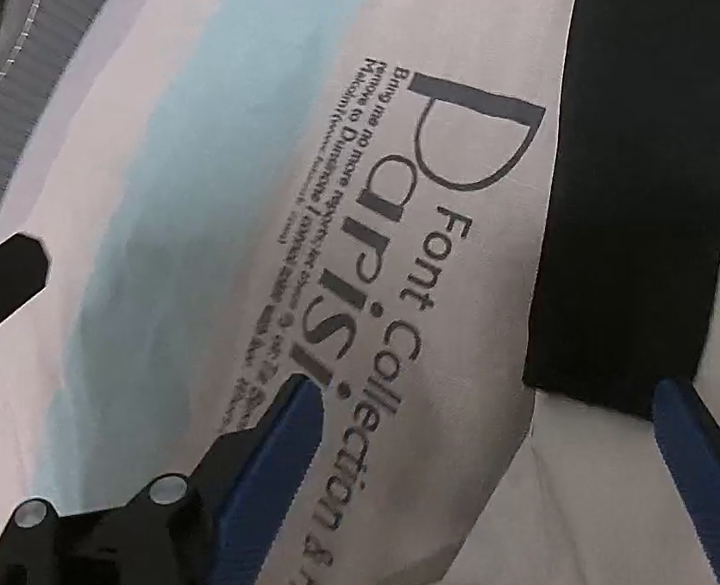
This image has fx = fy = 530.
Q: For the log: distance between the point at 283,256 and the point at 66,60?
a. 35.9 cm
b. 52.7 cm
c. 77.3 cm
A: b
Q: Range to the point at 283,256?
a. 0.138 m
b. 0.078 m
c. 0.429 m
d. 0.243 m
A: d
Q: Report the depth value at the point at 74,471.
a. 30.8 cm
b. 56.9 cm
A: a
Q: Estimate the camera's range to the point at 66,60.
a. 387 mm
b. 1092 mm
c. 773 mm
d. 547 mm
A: d
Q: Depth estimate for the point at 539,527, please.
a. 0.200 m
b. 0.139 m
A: b
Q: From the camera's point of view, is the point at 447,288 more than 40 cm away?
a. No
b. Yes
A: a
